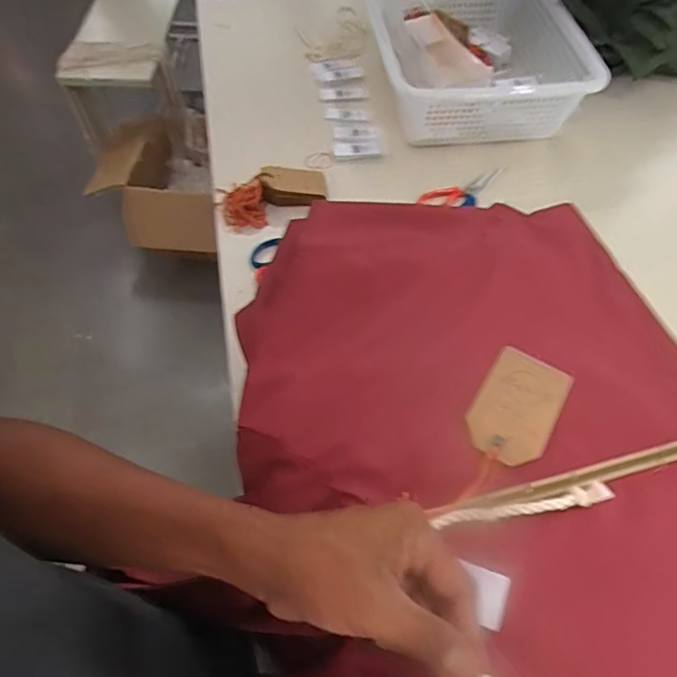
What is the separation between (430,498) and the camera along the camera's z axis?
1.194 feet

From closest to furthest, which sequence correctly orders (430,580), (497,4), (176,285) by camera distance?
1. (430,580)
2. (497,4)
3. (176,285)

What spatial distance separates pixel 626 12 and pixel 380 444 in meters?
0.982

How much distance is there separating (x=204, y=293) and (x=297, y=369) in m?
1.285

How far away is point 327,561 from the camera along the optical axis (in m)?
0.260

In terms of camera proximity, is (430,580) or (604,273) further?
(604,273)

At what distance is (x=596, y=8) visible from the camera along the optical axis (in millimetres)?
943

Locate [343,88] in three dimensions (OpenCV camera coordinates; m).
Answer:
(0.010, -0.480, 1.002)

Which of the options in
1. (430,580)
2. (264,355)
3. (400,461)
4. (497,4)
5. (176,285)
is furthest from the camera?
(176,285)

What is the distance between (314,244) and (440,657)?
1.072 feet

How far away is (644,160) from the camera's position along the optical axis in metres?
1.034

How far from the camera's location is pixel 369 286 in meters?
0.431

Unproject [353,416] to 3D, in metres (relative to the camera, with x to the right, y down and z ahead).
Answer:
(0.011, 0.056, 0.378)

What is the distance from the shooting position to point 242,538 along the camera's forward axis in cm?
27.3

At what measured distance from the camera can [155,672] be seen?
305 millimetres

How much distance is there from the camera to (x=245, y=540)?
0.892ft

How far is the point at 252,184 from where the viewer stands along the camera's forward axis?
82.1 cm

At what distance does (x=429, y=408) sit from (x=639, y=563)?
0.556 feet

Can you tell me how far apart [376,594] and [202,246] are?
4.463ft

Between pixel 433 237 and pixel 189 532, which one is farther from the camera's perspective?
pixel 433 237

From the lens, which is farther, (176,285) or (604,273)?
(176,285)

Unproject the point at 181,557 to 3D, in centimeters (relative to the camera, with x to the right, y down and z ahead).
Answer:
(-8.9, 12.4, 29.4)

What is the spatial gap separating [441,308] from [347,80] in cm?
73.2
